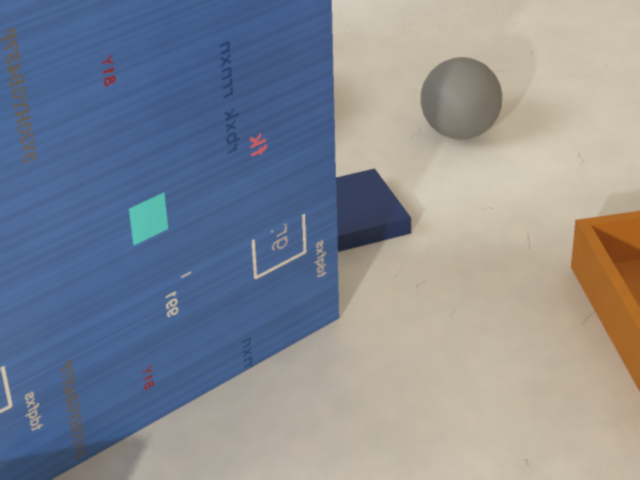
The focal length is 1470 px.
Distance, the surface at <234, 261> to the ball at pixel <461, 98>? Round it.

20 cm

What's the length of the vector from the surface at <326, 120> to the surface at <139, 34>? Round it.

11 cm

Can you see whether the ball at pixel <461, 98> or the surface at <234, 261> is farther from the camera?

The ball at pixel <461, 98>

How far back from the lens is the surface at <322, 9>? Round it.

56 cm

How much distance separates the camera from the surface at <556, 26>? Round it.

87 cm

Depth estimate for the surface at <1, 172>, please. Round it.

50 cm

